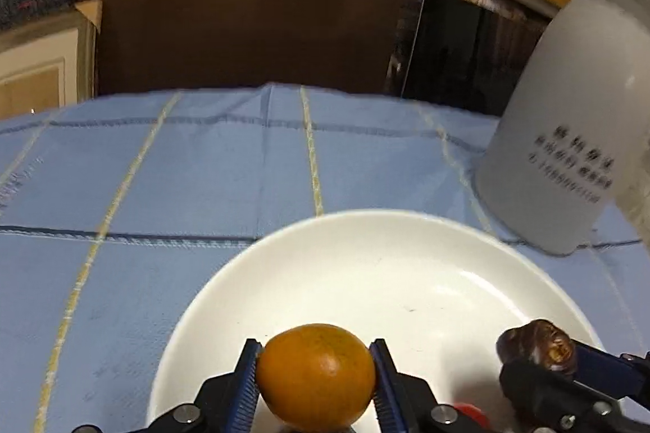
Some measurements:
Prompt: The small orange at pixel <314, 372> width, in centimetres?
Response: Approx. 3.6 centimetres.

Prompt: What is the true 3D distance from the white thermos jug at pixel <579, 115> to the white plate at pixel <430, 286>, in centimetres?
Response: Approx. 18.8 centimetres.

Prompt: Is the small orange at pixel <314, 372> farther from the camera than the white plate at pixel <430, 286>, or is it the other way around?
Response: The white plate.

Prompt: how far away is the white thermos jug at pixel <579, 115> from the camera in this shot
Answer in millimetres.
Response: Approx. 193 millimetres.

